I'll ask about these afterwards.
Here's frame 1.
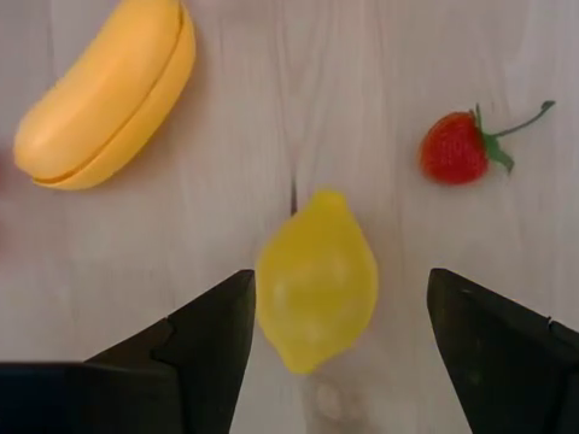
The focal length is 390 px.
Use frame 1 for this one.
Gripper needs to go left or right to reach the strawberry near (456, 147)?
right

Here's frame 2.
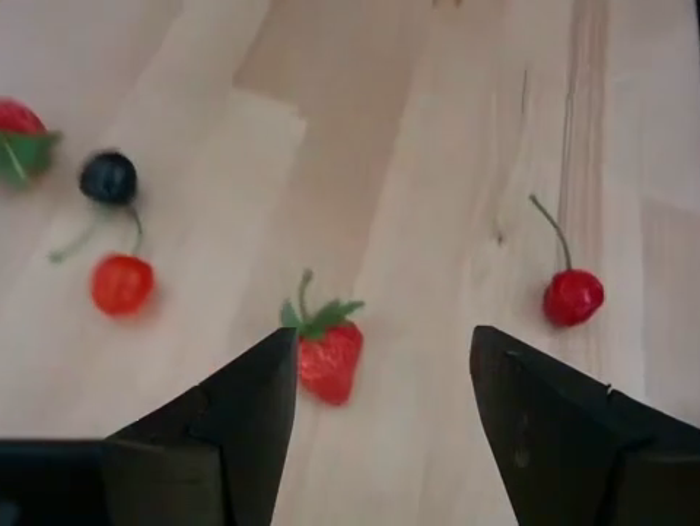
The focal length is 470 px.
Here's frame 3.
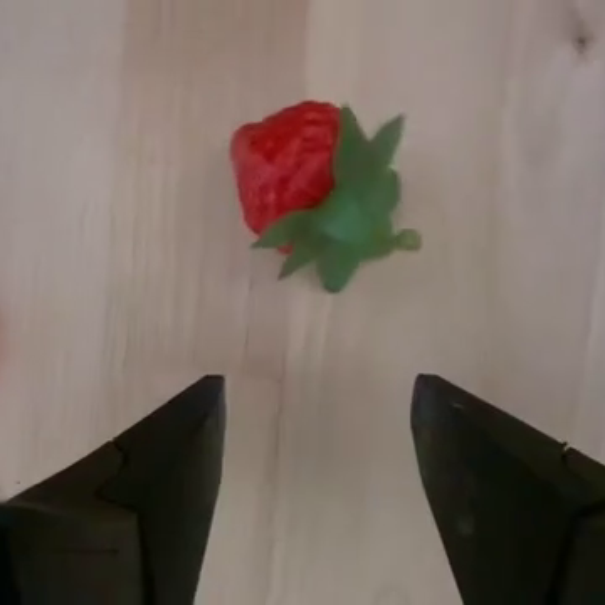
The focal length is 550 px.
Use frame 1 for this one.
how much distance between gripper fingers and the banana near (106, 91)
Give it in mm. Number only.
101

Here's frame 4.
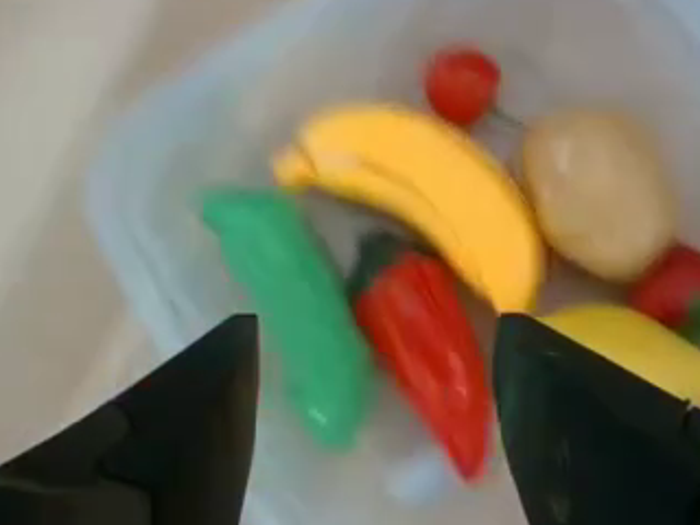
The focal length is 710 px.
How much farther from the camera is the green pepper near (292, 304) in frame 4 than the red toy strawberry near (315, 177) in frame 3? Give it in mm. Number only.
119

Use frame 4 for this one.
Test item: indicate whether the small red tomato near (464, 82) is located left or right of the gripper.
right

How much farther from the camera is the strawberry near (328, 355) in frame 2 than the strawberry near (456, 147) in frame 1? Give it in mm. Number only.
33

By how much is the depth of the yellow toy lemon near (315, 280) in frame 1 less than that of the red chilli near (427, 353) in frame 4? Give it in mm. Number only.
98

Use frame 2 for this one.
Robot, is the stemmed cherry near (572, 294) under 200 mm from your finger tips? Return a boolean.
true

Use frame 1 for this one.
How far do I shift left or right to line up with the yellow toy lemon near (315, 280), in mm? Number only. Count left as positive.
+5

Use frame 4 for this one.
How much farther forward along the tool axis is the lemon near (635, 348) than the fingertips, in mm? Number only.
77

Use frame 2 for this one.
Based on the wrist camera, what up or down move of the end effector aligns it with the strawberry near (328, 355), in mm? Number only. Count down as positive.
+34

